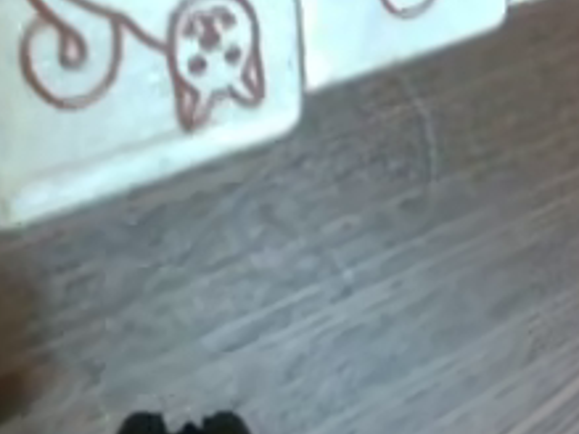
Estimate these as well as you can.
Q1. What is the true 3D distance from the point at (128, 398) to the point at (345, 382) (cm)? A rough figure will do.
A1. 4

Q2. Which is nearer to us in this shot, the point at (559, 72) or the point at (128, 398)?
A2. point at (128, 398)

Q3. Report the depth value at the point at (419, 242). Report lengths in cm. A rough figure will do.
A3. 14

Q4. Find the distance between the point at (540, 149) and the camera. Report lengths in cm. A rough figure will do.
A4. 16

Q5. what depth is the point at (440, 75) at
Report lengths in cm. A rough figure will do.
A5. 14

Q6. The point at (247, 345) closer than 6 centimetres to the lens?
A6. No.

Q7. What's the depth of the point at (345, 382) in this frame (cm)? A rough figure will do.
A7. 14

